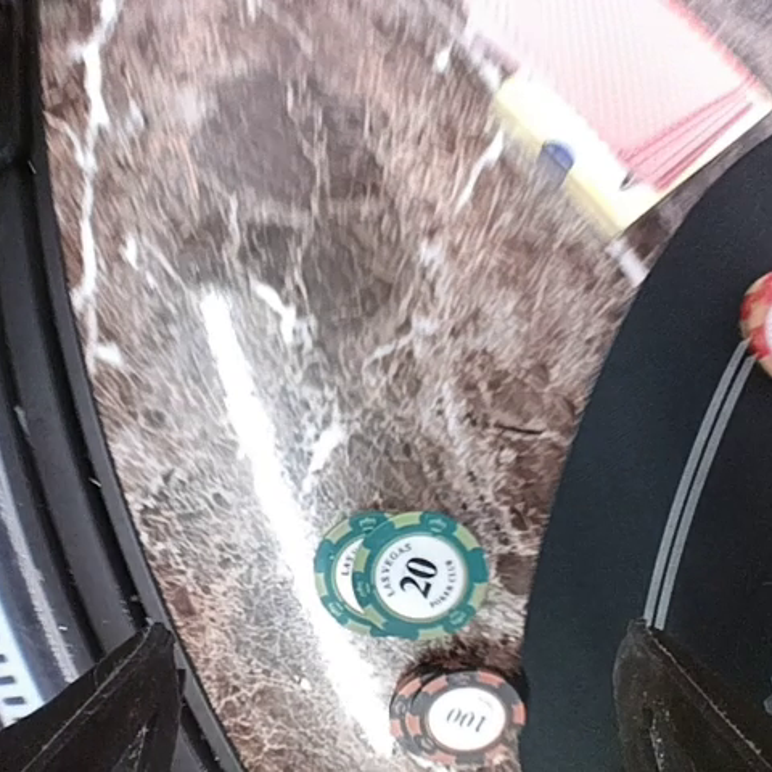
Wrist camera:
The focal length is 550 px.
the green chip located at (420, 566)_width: 0.04 m
